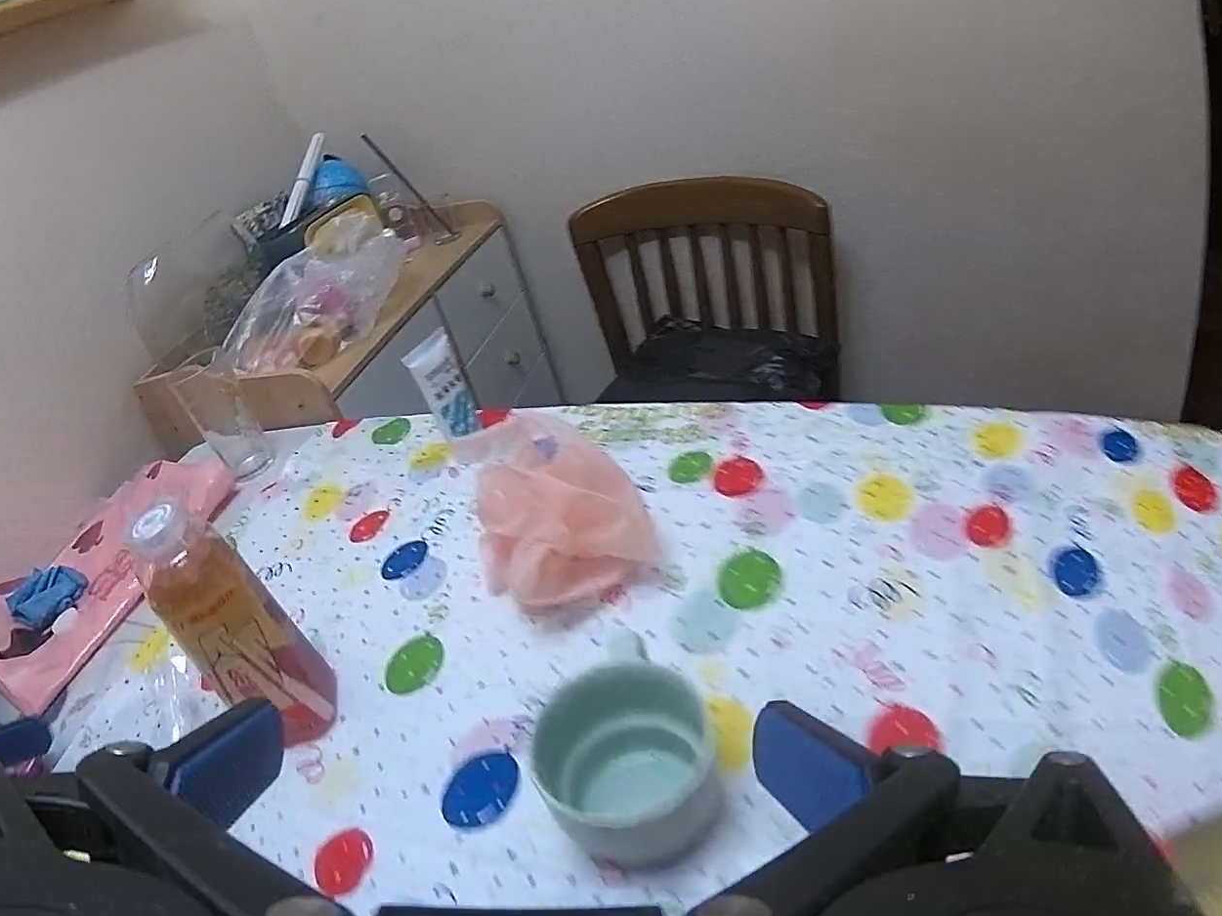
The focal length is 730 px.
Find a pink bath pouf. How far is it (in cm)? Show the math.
Pixel: (561, 530)
Endpoints: (545, 417), (580, 602)
Apparent span = √((580 - 545)² + (602 - 417)²) = 188 px
Physical span ≈ 11.8 cm
Distance = focal length · physical span / apparent span = 730 · 11.8 / 188 = 45.8 cm
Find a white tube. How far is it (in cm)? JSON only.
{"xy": [444, 385], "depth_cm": 59.8}
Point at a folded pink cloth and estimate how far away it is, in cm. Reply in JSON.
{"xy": [106, 607], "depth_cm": 63.9}
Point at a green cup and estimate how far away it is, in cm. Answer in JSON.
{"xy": [629, 773], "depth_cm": 35.2}
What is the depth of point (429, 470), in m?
0.652
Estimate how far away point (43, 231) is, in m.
0.746
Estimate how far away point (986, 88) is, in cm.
75.0
